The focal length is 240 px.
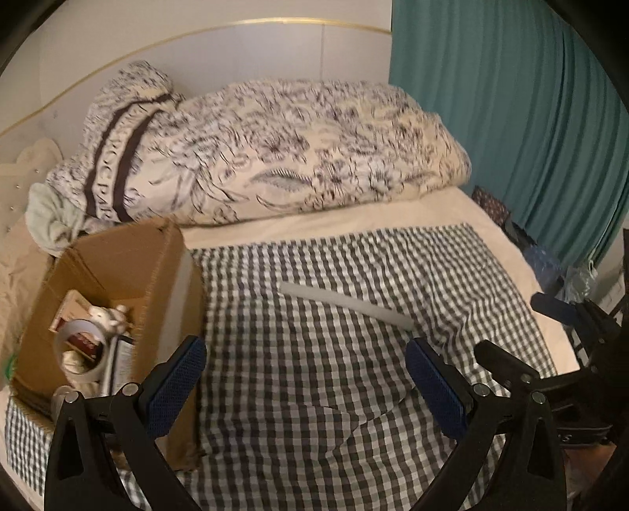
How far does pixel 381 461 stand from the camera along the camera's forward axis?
0.204 m

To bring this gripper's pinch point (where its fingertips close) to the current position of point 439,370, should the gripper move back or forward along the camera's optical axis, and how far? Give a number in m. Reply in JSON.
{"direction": "back", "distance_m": 0.051}

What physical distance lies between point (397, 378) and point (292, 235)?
32.4 centimetres

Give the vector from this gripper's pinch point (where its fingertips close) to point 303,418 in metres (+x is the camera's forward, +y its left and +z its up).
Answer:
(0.109, 0.002, -0.134)

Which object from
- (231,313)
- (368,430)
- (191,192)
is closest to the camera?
(368,430)

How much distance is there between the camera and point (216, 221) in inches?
18.55

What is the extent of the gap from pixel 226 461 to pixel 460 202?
2.555 feet

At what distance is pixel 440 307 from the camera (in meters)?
0.347

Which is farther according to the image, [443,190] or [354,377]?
[443,190]

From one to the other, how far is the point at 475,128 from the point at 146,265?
1781 millimetres

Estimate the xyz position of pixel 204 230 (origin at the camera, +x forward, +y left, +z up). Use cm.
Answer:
(49.0, 21.8, 8.5)

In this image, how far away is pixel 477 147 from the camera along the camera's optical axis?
3.865ft

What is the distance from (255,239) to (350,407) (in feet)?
1.125

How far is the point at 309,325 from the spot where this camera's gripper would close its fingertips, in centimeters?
21.2

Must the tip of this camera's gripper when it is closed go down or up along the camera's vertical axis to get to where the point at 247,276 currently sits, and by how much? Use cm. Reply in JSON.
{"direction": "up", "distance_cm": 2.5}

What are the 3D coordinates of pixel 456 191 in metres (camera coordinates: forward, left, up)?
(0.628, -0.476, 0.248)

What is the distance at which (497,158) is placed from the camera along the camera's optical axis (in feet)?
4.055

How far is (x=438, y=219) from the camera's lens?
0.512 meters

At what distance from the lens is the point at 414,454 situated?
0.205 meters

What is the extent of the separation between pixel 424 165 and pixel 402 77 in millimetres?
812

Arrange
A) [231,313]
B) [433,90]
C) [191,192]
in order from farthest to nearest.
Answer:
1. [433,90]
2. [191,192]
3. [231,313]

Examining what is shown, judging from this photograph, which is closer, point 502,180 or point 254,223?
point 254,223

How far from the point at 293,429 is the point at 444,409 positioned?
0.216m

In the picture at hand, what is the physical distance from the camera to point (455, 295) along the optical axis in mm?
360

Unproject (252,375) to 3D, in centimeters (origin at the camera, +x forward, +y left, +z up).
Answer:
(28.0, 6.6, -13.2)

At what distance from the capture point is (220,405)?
24.5cm
